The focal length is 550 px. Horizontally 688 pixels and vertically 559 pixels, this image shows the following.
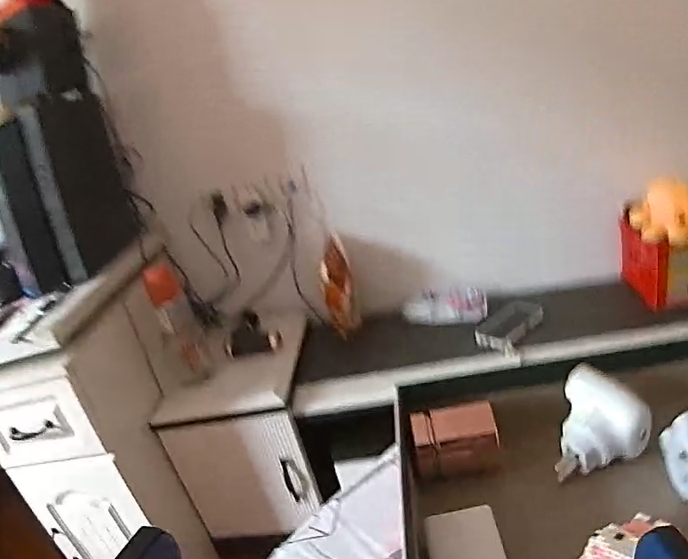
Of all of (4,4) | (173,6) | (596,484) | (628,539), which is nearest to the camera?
(628,539)

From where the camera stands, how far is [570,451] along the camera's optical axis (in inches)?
11.56

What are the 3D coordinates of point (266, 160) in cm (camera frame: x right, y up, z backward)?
(-17.7, 27.1, -121.3)

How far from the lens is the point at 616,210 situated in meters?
1.196

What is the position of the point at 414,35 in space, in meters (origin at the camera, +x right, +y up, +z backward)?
(0.139, 0.535, -1.104)

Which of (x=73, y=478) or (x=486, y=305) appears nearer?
(x=73, y=478)

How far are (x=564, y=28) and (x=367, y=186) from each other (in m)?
0.578

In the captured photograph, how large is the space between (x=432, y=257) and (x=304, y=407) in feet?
1.567

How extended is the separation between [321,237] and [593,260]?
65.8cm

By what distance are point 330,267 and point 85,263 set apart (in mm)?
517

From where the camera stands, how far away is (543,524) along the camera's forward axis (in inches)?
10.58

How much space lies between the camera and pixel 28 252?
3.097ft

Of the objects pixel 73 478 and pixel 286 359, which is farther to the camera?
pixel 286 359

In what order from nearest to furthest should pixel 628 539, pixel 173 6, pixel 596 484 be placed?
pixel 628 539 < pixel 596 484 < pixel 173 6

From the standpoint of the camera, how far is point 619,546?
0.213 meters

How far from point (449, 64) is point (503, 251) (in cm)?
45.4

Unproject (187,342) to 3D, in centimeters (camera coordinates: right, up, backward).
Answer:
(-31.9, -12.0, -107.6)

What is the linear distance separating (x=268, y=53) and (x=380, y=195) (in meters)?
0.412

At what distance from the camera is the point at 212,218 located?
125.4cm

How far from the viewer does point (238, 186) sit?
4.052 ft

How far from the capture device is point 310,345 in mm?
1229

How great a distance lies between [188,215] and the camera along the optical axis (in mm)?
1256
